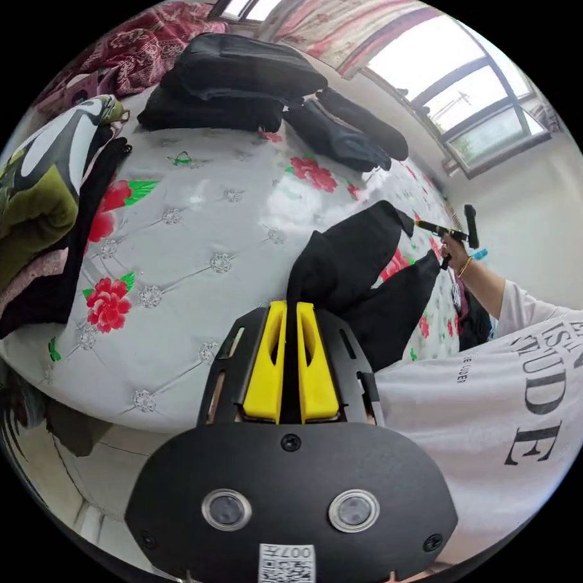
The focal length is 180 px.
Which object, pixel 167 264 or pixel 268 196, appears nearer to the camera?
pixel 167 264

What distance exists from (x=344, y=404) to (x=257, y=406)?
34 mm

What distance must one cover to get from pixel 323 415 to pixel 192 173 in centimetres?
38.6

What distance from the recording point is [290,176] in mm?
366

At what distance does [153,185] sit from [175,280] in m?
0.18

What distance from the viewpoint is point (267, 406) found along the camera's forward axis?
2.32 inches

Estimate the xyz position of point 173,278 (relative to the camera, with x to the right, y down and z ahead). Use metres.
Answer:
(-0.160, -0.020, 0.215)

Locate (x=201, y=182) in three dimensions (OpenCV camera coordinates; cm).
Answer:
(-16.0, -19.5, 26.7)

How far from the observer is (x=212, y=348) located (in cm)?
21.2

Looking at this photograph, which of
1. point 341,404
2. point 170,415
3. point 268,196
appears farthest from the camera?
point 268,196

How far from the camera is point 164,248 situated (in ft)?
0.71

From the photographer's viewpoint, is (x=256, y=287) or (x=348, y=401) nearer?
(x=348, y=401)

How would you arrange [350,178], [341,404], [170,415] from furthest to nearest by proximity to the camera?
[350,178]
[170,415]
[341,404]

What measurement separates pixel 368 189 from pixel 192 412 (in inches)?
27.53

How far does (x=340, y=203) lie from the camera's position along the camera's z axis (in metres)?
0.42

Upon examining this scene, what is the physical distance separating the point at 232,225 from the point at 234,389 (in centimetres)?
26.5

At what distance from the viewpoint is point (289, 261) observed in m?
0.30

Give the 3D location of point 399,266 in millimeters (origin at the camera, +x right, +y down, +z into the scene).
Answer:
(301, -73, 455)

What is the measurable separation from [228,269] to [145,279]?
121mm

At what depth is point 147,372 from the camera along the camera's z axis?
16.6 centimetres

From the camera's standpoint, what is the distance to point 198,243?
0.24m

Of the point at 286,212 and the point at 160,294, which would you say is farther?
the point at 286,212

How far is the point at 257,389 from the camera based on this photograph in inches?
2.57
